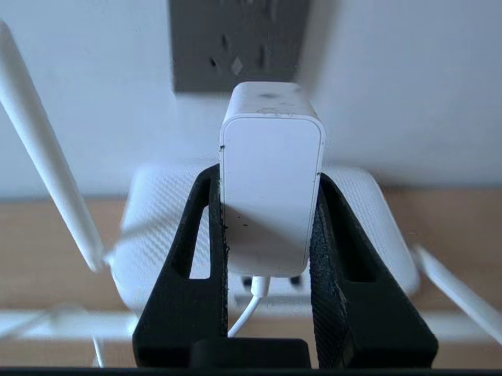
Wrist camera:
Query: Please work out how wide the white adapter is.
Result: 2.9 cm
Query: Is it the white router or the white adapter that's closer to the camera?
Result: the white adapter
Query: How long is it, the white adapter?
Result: 6.9 cm
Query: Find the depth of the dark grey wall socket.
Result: 21.8 cm
